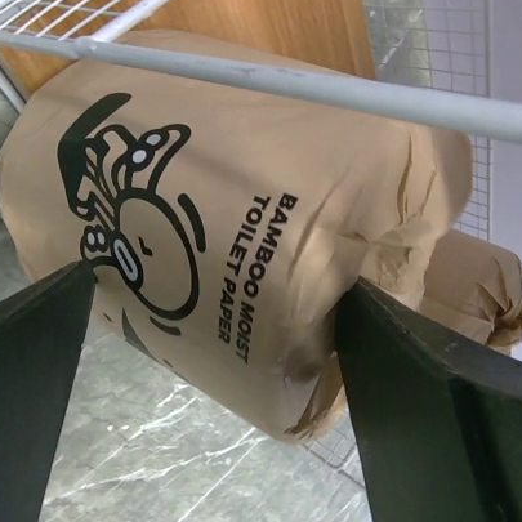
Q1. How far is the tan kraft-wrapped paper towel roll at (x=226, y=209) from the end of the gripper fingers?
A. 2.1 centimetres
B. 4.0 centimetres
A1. B.

